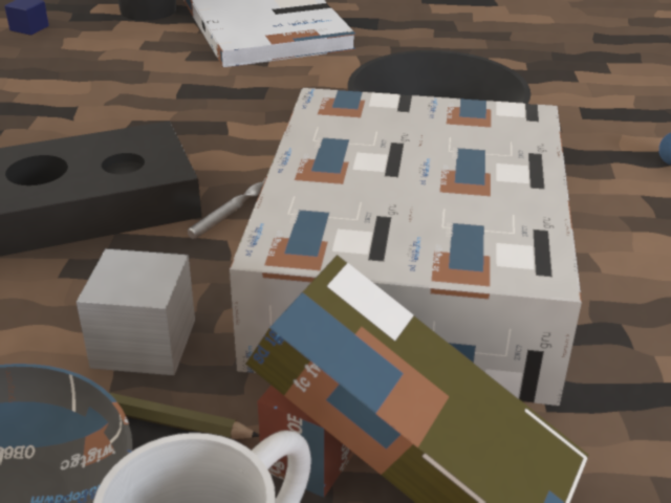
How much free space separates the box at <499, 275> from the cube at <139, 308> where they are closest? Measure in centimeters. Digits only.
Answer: 3.4
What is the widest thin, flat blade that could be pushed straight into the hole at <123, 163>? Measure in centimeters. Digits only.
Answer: 3.0
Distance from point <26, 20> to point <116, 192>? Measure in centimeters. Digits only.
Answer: 37.8
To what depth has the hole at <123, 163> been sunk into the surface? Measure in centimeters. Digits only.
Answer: 0.7
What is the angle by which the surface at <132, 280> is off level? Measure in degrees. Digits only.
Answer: 0
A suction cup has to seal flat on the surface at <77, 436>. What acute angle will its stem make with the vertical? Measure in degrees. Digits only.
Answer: 30
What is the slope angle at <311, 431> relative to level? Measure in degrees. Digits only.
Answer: 90
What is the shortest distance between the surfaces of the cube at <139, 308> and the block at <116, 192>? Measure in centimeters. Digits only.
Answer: 8.5
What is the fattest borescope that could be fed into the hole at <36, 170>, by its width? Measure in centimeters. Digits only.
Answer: 4.2
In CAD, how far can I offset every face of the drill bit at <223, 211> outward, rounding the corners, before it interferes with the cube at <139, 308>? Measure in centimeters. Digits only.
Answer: 8.1
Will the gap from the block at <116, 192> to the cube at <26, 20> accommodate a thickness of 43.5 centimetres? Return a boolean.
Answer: False
